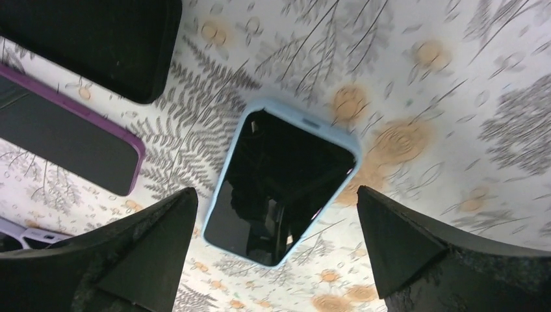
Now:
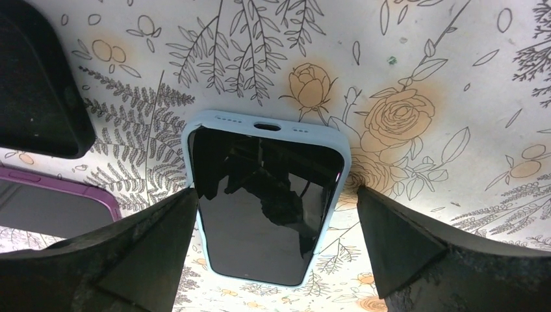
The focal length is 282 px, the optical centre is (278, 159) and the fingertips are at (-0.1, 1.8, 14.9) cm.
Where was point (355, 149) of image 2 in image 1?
[362, 159]
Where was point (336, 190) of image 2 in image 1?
[340, 187]
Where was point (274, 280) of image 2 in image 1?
[255, 258]
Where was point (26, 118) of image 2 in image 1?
[114, 60]
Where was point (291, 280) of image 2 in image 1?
[271, 261]
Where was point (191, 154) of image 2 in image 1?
[241, 129]
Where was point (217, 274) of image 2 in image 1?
[205, 241]
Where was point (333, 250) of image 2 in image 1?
[311, 242]
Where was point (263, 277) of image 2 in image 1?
[246, 253]
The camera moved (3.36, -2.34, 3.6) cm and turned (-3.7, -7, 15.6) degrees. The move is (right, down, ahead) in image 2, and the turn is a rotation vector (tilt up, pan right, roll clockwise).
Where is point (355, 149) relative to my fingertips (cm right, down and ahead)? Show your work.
Match in image 1: (362, 159)
Lens distortion: small
Corrected for the turn = (362, 159) rotated by (3.7, 7, -15.6) degrees = (395, 112)
Disparity in x = 395 - 355 = 40 px
Pixels from centre = 395 - 278 = 117 px
Depth = (focal length × move right - pixels from centre × move ahead) / disparity = (282 × 3.36 - 117 × 3.6) / 40 = (947.52 - 421.2) / 40 = 526.32 / 40 = 13.2 cm
Right of the camera = (x - centre x) × depth / focal length = (355 - 278) × 13.2 / 282 = 3.6 cm
Down from the camera = (y - centre y) × depth / focal length = (149 - 159) × 13.2 / 282 = -0.5 cm
Offset = (right, down, depth) - fingertips = (3.6, -0.5, 13.2) - (-0.1, 1.8, 14.9) = (3.7, -2.3, -1.7) cm
Between the fingers? no
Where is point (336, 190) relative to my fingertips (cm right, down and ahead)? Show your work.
Match in image 1: (340, 187)
Lens distortion: small
Corrected for the turn = (340, 187) rotated by (3.7, 7, -15.6) degrees = (380, 147)
Disparity in x = 380 - 336 = 44 px
Pixels from centre = 380 - 278 = 102 px
Depth = (focal length × move right - pixels from centre × move ahead) / disparity = (282 × 3.36 - 102 × 3.6) / 44 = (947.52 - 367.2) / 44 = 580.32 / 44 = 13.2 cm
Right of the camera = (x - centre x) × depth / focal length = (336 - 278) × 13.2 / 282 = 2.7 cm
Down from the camera = (y - centre y) × depth / focal length = (190 - 159) × 13.2 / 282 = 1.5 cm
Offset = (right, down, depth) - fingertips = (2.7, 1.5, 13.2) - (-0.1, 1.8, 14.9) = (2.8, -0.3, -1.7) cm
Between the fingers? maybe
